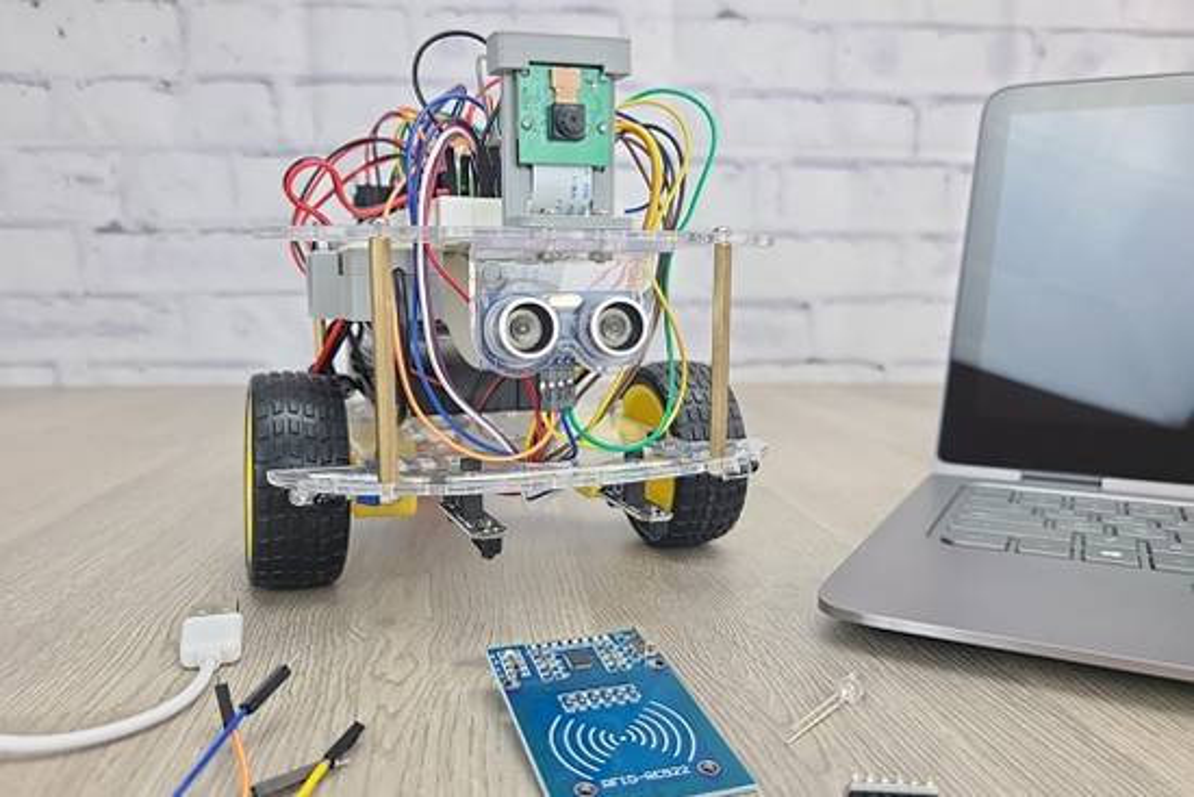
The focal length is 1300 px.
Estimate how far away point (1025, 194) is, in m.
0.403
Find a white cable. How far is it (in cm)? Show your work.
Pixel: (428, 302)
Edge pixels: (435, 140), (506, 452)
Apparent span = sqrt((506 - 435)**2 + (452 - 140)**2) = 320 px
Real span ~ 8.9 cm
Depth = focal length * real span / apparent span = 1300 * 8.9 / 320 = 36.2 cm
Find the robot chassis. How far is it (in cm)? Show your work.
Pixel: (498, 337)
Edge pixels: (259, 585), (710, 120)
Apparent span = sqrt((710 - 259)**2 + (585 - 120)**2) = 648 px
Real span ~ 17.8 cm
Depth = focal length * real span / apparent span = 1300 * 17.8 / 648 = 35.7 cm
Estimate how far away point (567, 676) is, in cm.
30.8
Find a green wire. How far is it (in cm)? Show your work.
Pixel: (665, 287)
Edge pixels: (630, 452), (700, 100)
Apparent span = sqrt((700 - 630)**2 + (452 - 100)**2) = 359 px
Real span ~ 10.6 cm
Depth = focal length * real span / apparent span = 1300 * 10.6 / 359 = 38.4 cm
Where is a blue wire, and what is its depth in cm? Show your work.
Pixel: (413, 216)
Edge pixels: (426, 107), (461, 437)
Apparent span = sqrt((461 - 426)**2 + (437 - 107)**2) = 332 px
Real span ~ 9.6 cm
Depth = focal length * real span / apparent span = 1300 * 9.6 / 332 = 37.6 cm
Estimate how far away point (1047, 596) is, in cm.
32.6
